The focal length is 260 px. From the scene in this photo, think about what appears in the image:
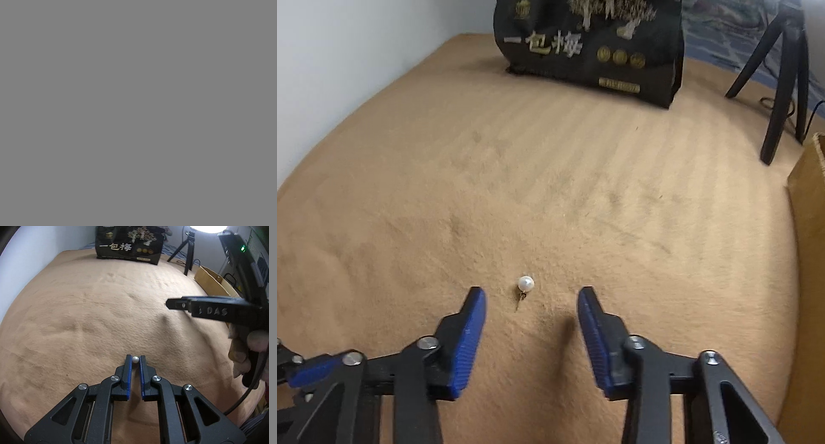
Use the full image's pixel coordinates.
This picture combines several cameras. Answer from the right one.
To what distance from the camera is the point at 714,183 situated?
0.579ft

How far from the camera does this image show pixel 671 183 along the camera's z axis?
18.0 centimetres

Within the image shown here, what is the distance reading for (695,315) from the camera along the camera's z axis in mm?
123

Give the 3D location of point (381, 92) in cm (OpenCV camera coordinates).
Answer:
(-31.3, -24.9, 37.2)

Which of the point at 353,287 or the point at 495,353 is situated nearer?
the point at 495,353

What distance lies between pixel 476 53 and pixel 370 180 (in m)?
0.330

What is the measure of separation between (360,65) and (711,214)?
1.850 ft

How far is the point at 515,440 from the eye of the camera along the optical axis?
0.095m

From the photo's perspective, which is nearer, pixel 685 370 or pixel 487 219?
pixel 685 370

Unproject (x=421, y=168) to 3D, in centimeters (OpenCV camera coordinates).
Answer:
(-11.9, -5.1, 21.8)

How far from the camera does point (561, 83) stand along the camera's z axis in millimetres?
285

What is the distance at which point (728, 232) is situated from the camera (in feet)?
0.494

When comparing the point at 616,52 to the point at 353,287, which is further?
the point at 616,52

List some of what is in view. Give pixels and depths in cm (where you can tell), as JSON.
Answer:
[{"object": "black tripod", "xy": [784, 72]}, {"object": "black snack bag", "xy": [593, 34], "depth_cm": 22.7}, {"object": "blanket", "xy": [495, 182], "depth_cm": 19.6}]

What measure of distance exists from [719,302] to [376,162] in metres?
0.332

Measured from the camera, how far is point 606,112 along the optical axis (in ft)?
0.786

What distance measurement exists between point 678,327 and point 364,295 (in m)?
0.205

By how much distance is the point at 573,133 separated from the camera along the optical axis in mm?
222
